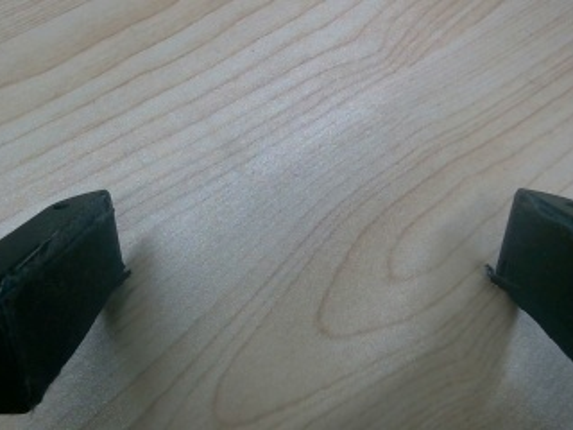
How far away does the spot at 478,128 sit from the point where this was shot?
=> ~11.5 cm
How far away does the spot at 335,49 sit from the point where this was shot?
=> ~12.4 cm
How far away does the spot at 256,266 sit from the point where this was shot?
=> ~10.0 cm
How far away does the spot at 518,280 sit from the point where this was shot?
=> ~8.2 cm
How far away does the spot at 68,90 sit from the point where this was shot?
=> ~11.7 cm
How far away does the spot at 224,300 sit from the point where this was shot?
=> ~9.7 cm
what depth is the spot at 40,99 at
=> ~11.5 cm
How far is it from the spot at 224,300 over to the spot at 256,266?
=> ~1.2 cm
